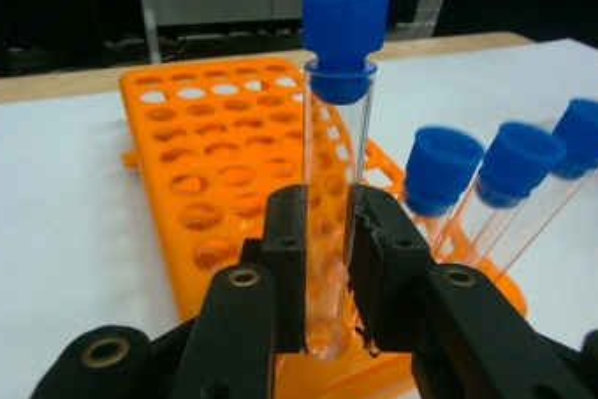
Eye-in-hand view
the blue-capped test tube at (523, 153) range from camera:
91 millimeters
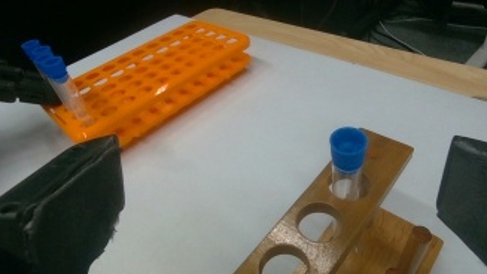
the blue-capped test tube at (349, 139) range from camera:
149 millimeters
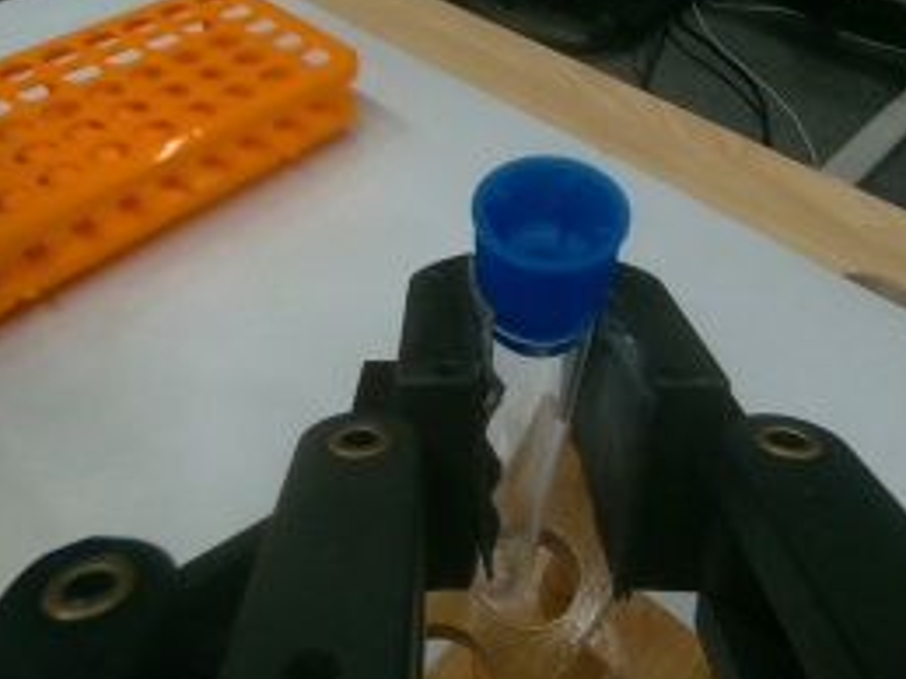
the blue cap at (550, 208) range from camera:
71 millimeters
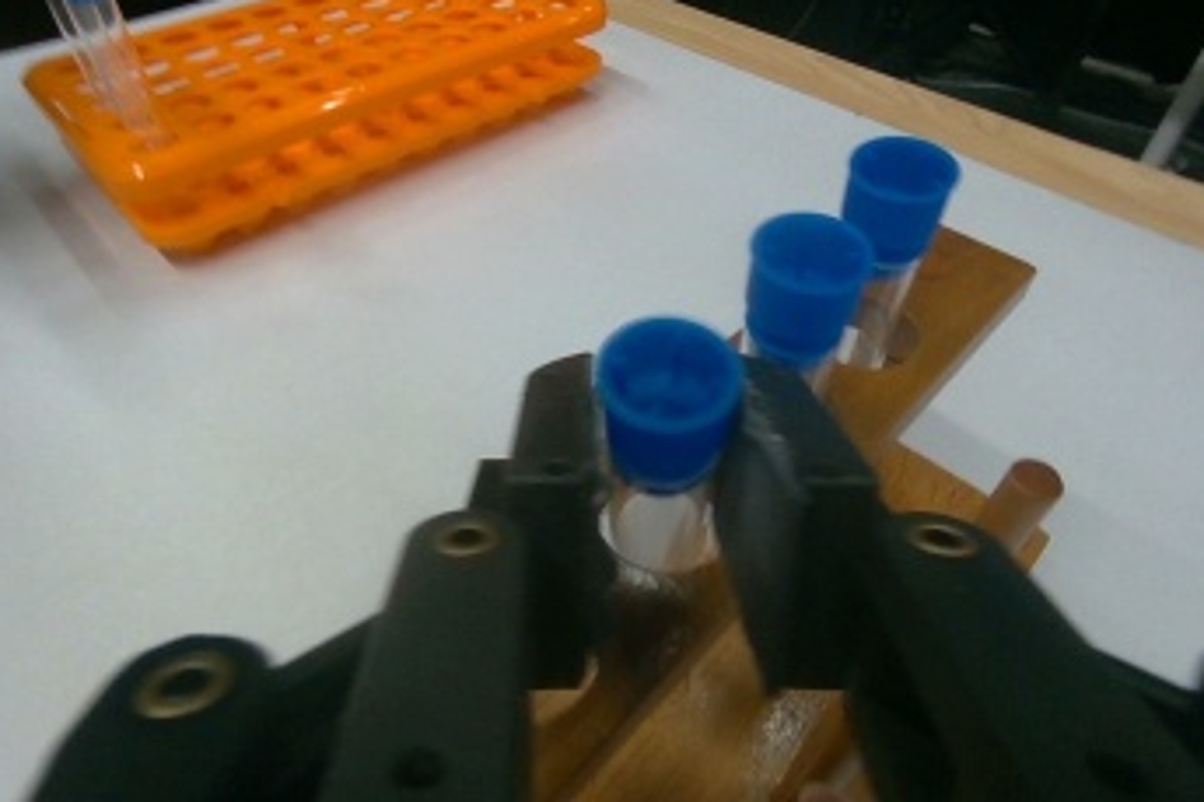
the blue cap at (670, 372) range from camera:
86 millimeters
